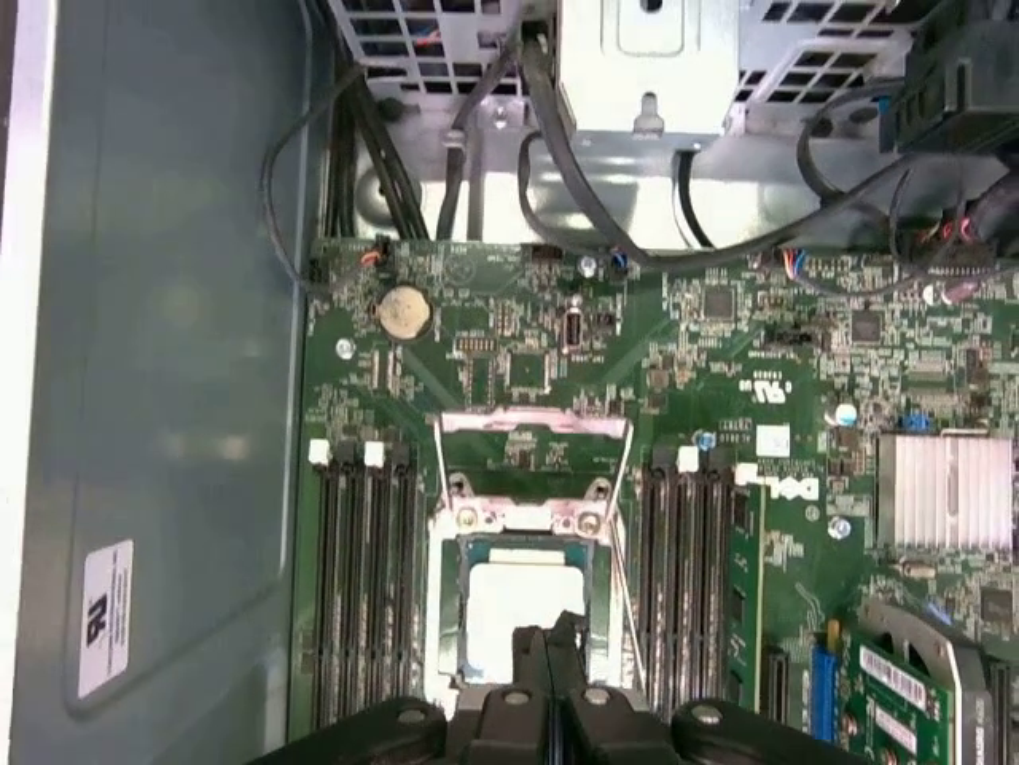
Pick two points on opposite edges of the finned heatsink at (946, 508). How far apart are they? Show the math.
True size ≈ 4.1 cm
Opposite edges: (945, 548), (948, 438)
Apparent size = √((948 - 945)² + (548 - 438)²) = 110 px
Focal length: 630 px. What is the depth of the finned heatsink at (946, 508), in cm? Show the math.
Depth = focal length · true size / apparent size = 630 · 4.1 / 110 = 23.5 cm
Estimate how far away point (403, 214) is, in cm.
26.2
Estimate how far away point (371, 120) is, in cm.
25.9
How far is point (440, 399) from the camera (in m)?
0.249
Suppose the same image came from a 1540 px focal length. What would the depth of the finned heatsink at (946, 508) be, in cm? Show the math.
Depth = focal length · true size / apparent size = 1540 · 4.1 / 110 = 57.4 cm
